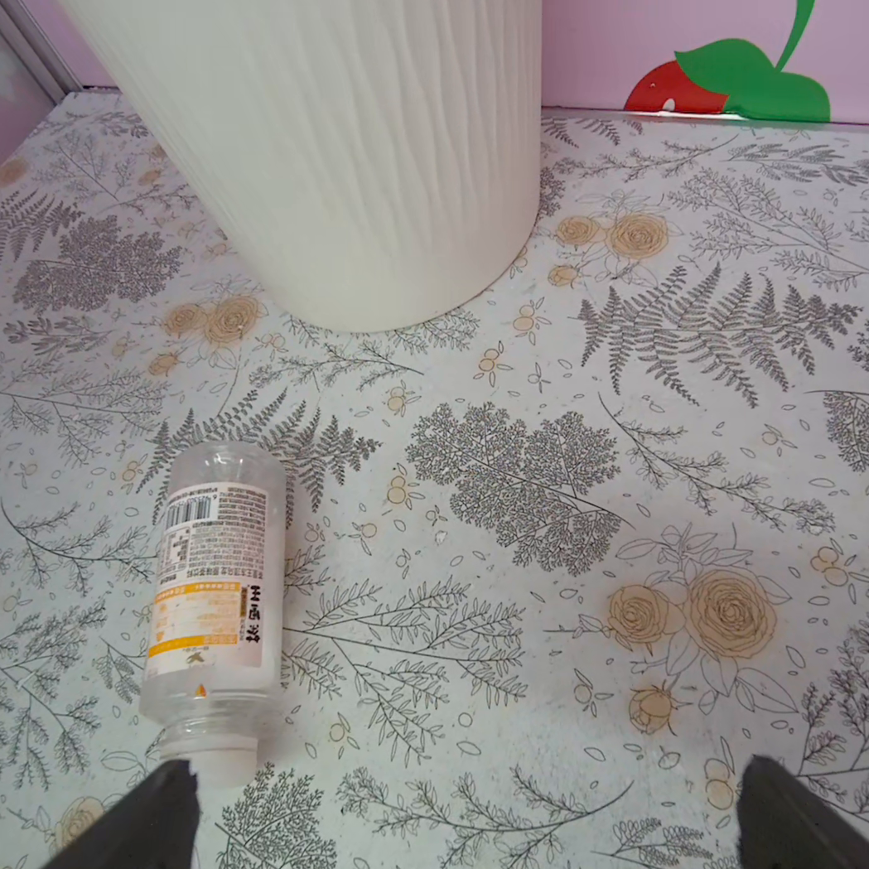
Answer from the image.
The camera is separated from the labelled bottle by 23.0 cm.
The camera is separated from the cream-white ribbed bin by 24.7 cm.
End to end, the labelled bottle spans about 14.6 cm.
